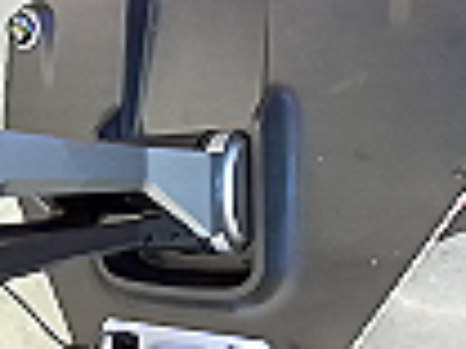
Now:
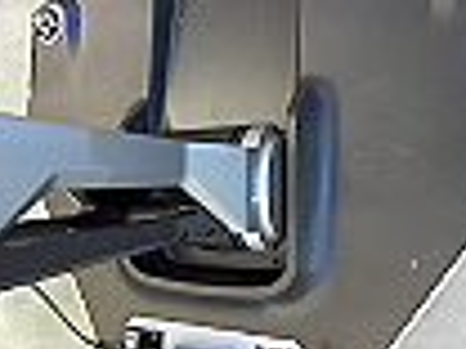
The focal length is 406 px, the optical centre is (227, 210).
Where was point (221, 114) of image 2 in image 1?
[192, 118]
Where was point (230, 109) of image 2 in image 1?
[201, 114]
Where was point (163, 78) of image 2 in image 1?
[136, 83]
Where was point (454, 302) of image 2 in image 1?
[424, 300]
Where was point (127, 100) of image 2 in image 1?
[101, 106]
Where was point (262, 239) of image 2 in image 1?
[230, 242]
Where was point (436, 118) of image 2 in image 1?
[395, 124]
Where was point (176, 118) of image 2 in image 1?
[149, 123]
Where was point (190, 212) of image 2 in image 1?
[154, 216]
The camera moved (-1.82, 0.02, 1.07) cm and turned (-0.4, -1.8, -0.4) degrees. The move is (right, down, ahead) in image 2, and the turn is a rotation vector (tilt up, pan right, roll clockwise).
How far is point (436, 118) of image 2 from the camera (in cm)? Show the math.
Same point in image 1: (395, 124)
Lens distortion: small
With the camera's turn undone = (395, 124) rotated by (0.4, 1.8, 0.4) degrees = (411, 121)
Parallax in x = 411 - 436 = -25 px
Pixels from centre = 411 - 227 = 184 px
Depth = (focal length × move right - pixels from centre × move ahead) / parallax = (406 × (-1.82) - 184 × 1.07) / (-25) = (-738.92 - 196.88) / (-25) = -935.8 / (-25) = 37.4 cm
